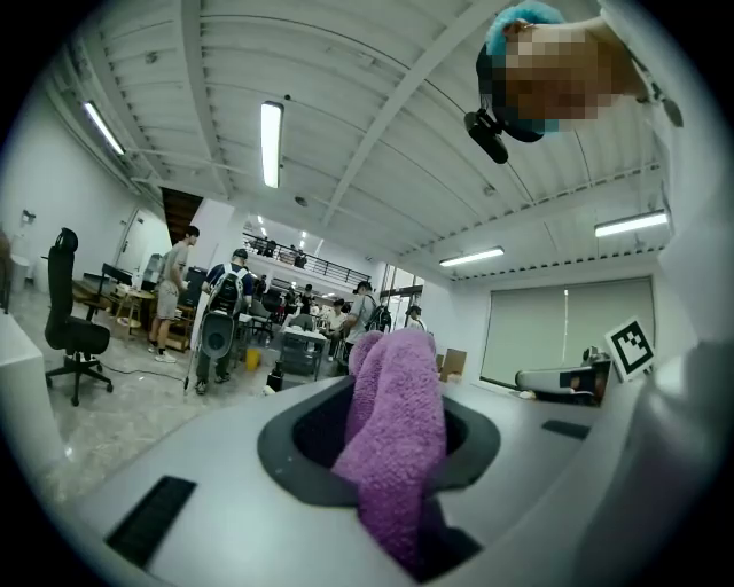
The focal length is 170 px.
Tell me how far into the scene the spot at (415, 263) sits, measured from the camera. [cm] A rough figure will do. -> 412
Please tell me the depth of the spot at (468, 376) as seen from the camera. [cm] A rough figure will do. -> 368
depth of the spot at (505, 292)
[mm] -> 3604
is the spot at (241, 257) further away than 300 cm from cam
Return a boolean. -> False
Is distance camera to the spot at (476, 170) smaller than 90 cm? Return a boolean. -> False
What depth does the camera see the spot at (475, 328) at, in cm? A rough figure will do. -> 390
